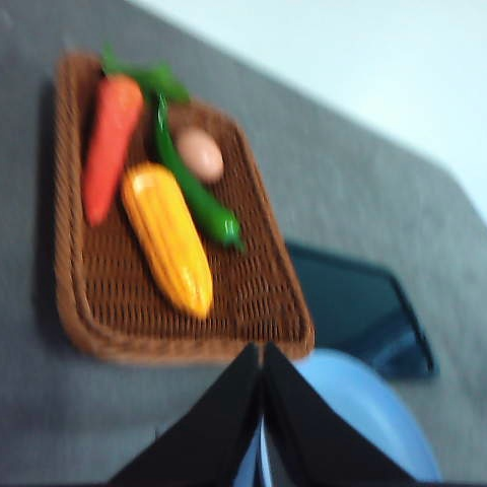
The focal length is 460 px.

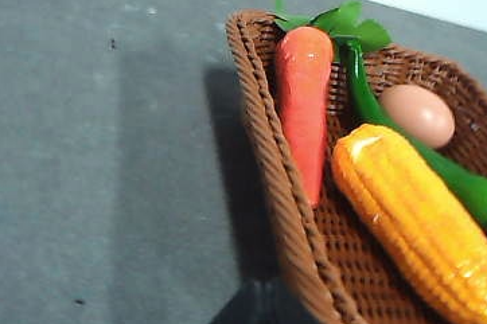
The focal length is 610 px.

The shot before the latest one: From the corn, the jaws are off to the right as seen in the photo.
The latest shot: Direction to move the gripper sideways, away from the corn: left.
